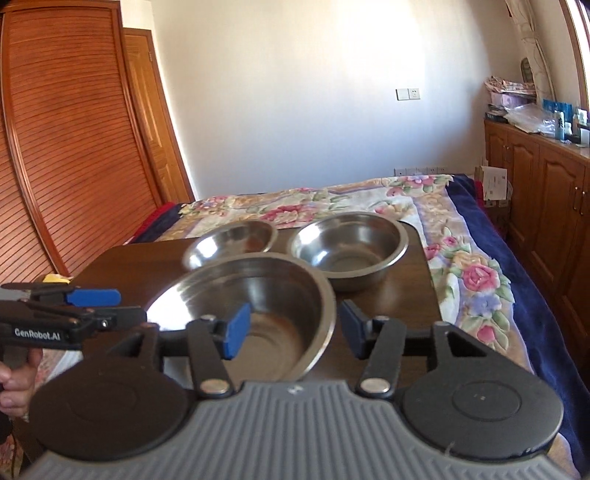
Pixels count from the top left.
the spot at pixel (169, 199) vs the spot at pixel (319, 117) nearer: the spot at pixel (169, 199)
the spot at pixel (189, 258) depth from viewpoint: 0.3 metres
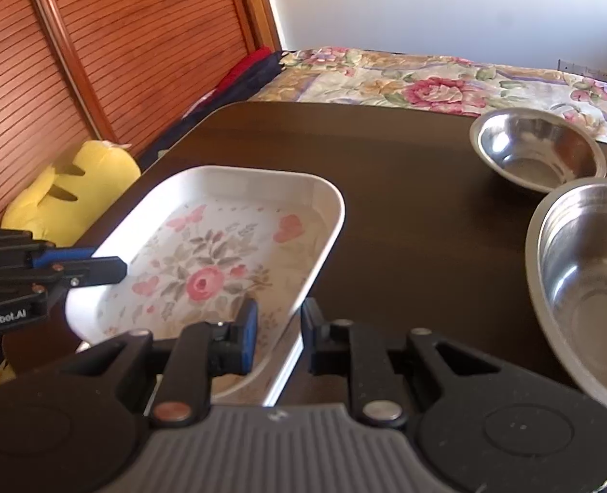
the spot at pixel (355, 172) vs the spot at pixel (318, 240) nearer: the spot at pixel (318, 240)
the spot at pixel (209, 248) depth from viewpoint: 0.2 metres
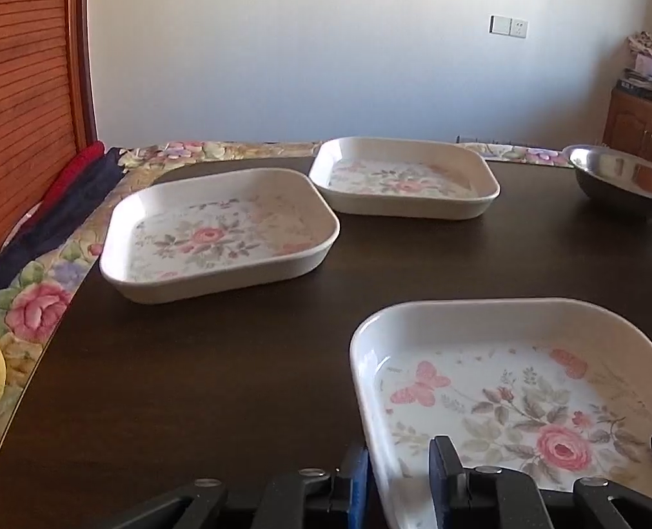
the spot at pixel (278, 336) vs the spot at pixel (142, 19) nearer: the spot at pixel (278, 336)
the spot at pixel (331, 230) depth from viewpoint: 0.3 metres
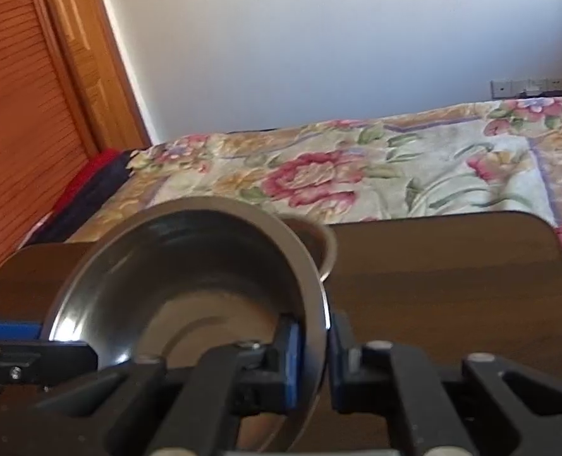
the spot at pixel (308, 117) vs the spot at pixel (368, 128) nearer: the spot at pixel (368, 128)
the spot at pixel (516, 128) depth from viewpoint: 1.0 metres
